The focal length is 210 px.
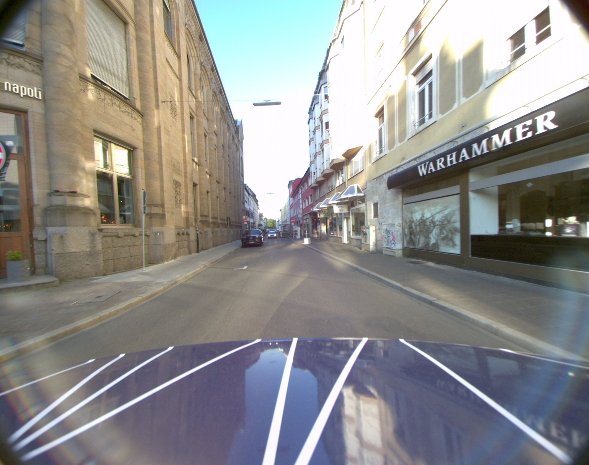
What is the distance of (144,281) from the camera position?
7084 mm

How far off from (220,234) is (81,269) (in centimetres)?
1449

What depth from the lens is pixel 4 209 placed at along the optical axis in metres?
7.42

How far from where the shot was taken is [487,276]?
5.69 m

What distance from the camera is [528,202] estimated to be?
9.62 m

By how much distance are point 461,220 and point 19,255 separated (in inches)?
535

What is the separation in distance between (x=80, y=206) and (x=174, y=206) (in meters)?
4.96

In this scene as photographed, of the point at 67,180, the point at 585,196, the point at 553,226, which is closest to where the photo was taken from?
the point at 67,180

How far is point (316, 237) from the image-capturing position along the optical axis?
3093cm

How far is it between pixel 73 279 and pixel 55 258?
0.83m

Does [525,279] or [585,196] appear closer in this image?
[525,279]

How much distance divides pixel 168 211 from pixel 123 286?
526 cm

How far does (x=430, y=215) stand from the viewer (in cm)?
757

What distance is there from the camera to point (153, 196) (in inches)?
390

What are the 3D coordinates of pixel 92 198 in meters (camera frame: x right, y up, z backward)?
(-7.39, 1.33, -7.53)

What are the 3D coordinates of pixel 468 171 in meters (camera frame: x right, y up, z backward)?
(5.01, 1.82, -5.99)

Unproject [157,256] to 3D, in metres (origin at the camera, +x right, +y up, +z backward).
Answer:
(-6.53, -1.01, -9.74)

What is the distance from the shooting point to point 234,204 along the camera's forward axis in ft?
111

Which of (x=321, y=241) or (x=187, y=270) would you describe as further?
(x=321, y=241)

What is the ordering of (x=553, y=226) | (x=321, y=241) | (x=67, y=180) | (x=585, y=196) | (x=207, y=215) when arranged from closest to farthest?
(x=67, y=180), (x=585, y=196), (x=553, y=226), (x=207, y=215), (x=321, y=241)

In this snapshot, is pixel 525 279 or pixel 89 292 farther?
pixel 89 292

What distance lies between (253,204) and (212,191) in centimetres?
4544

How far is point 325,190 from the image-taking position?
73.4 feet
